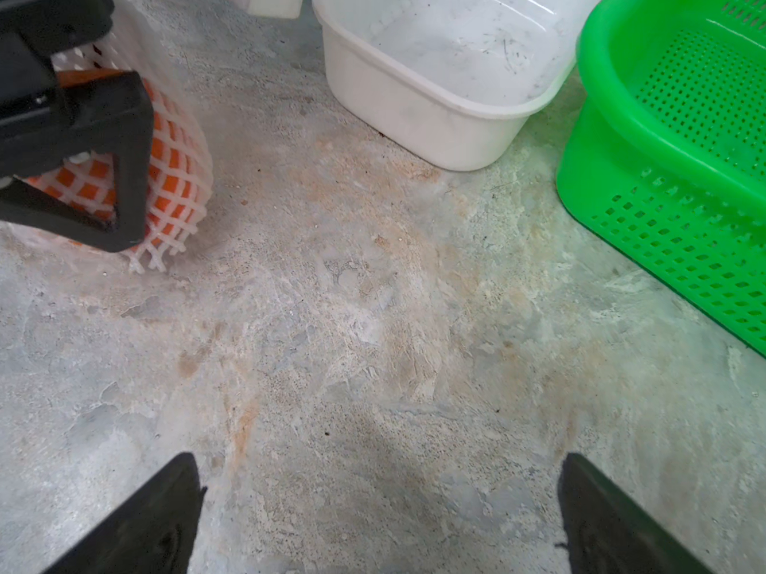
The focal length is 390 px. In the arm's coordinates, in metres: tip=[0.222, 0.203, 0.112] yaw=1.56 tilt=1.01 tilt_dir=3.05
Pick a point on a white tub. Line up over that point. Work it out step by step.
White tub: at (453, 6)
Where the gripper would land: (348, 486)
Offset right in the image ≈ 0.079 m
Offset up in the image ≈ 0.352 m
Image right, in the arm's axes = (cos(yaw), sin(yaw)) = (cos(1.56), sin(1.56)) = (0.011, 1.000)
Image up, in the arm's axes = (-sin(yaw), cos(yaw)) = (-1.000, 0.011)
Move = offset right × image right + offset up × image up = 0.079 × (0.011, 1.000) + 0.352 × (-1.000, 0.011) = (-0.351, 0.083) m
Target = tip + move = (0.222, 0.203) + (-0.351, 0.083) = (-0.129, 0.286) m
Distance to move = √((-0.351)² + 0.083²) = 0.361 m
Lined up before the move (within 0.02 m)? 0.361 ≥ 0.02, so no
